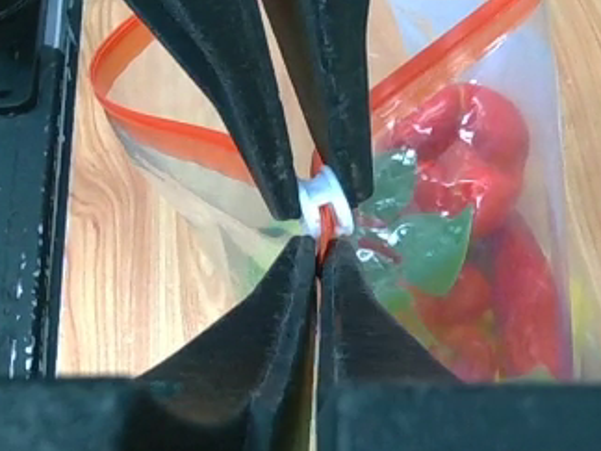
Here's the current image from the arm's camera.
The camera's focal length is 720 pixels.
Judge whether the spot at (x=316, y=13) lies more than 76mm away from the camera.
yes
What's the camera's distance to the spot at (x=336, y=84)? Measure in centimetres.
12.8cm
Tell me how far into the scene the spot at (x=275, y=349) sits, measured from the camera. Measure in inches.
3.5in
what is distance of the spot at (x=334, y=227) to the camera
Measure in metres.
0.148m
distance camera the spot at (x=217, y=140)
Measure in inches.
6.8in
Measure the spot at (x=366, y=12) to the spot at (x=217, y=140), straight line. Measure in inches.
2.4in
